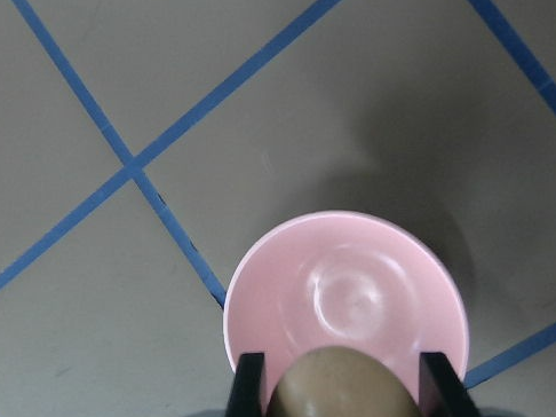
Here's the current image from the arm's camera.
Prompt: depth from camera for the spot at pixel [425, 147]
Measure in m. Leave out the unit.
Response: 0.321

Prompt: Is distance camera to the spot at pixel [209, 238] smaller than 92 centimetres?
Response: Yes.

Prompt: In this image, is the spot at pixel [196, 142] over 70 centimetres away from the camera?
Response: No.

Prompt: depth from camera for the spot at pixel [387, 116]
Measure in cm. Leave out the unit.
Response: 32.5

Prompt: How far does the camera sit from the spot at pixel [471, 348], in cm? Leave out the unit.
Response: 32.8

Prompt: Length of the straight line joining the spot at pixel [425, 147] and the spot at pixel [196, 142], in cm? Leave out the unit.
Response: 15.3

